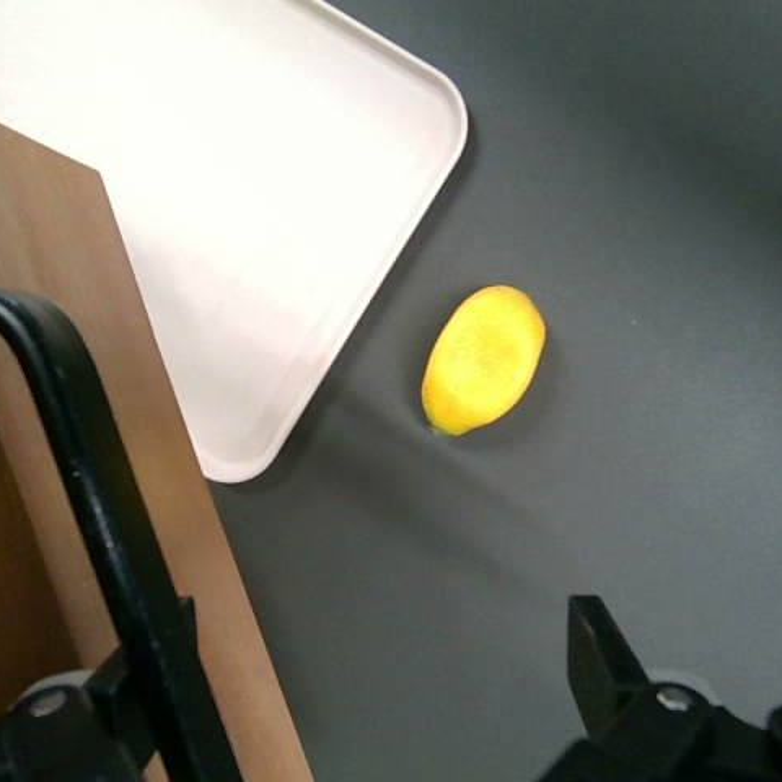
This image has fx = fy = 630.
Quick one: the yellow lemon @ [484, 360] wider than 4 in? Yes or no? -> No
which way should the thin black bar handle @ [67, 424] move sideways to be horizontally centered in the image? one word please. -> Right
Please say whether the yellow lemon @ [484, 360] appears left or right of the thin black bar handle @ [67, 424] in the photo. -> Right
